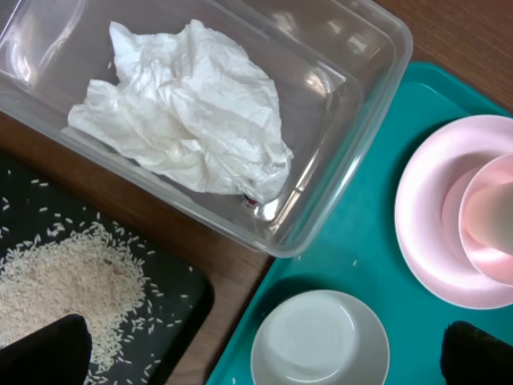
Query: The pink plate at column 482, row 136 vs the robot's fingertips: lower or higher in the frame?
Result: higher
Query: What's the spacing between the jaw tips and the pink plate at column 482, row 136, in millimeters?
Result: 357 millimeters
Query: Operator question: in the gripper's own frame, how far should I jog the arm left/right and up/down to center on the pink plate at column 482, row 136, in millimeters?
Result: 213 millimeters to the right, 26 millimeters down
